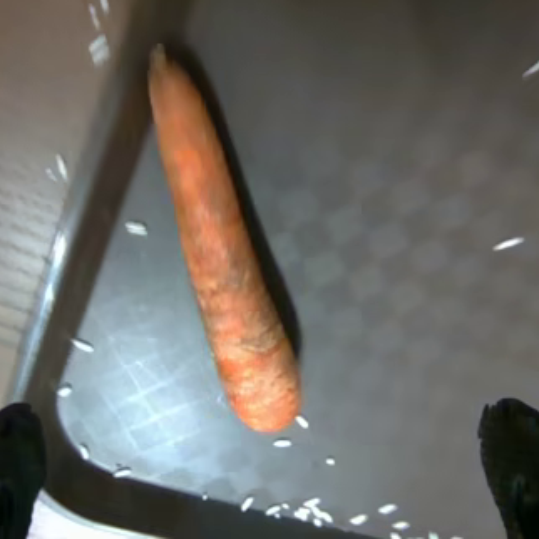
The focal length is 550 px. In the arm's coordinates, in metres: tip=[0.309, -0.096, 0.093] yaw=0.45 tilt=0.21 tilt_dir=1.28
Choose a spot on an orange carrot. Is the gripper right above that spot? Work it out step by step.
Orange carrot: at (241, 320)
Spot straight below the gripper: (220, 270)
Offset right in the image: about 0.006 m
Offset up in the image: about -0.016 m
Image right, in the arm's axes = (cos(yaw), sin(yaw)) = (cos(0.45), sin(0.45)) = (0.900, 0.435)
Image up, in the arm's axes = (-sin(yaw), cos(yaw)) = (-0.435, 0.900)
Move = offset right * image right + offset up * image up = 0.006 * (0.900, 0.435) + (-0.016) * (-0.435, 0.900) = (0.012, -0.012) m
Target = tip + move = (0.309, -0.096) + (0.012, -0.012) = (0.321, -0.108) m
Length of the move = sqrt(0.012^2 + (-0.012)^2) = 0.017 m
Lined up (within 0.02 m)? 0.017 < 0.02, so yes
